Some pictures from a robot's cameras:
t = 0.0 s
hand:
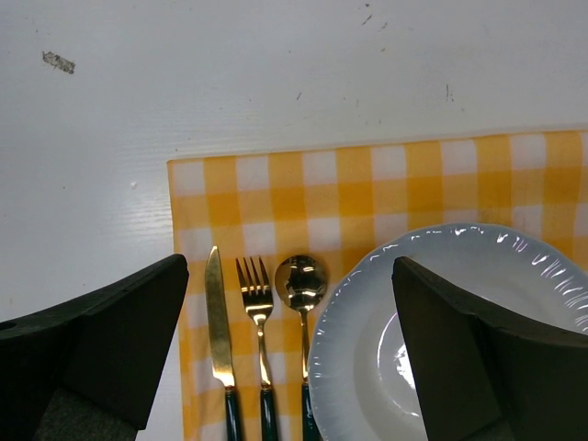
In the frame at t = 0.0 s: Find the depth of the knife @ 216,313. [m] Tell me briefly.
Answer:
Roughly 0.285 m.
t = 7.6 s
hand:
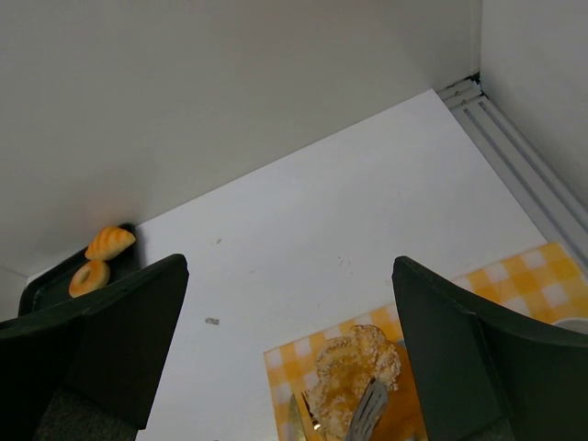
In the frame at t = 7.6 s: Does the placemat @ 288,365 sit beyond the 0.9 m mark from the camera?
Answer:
no
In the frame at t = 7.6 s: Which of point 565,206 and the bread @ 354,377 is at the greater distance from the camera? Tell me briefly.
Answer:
Probably point 565,206.
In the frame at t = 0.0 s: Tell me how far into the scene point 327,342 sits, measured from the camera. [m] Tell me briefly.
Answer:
Its depth is about 0.249 m.
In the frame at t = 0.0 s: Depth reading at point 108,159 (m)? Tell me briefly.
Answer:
0.297 m.
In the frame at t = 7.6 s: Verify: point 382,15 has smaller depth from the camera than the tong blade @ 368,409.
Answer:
no
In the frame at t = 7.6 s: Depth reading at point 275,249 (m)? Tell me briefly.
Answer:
Depth: 0.683 m.
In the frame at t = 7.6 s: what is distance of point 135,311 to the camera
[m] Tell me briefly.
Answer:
0.107 m from the camera.
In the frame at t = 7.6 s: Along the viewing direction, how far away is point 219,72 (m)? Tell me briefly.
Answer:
The depth is 0.605 m.
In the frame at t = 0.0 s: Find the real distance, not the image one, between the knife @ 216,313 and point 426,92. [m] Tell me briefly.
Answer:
Somewhere around 0.239 m.
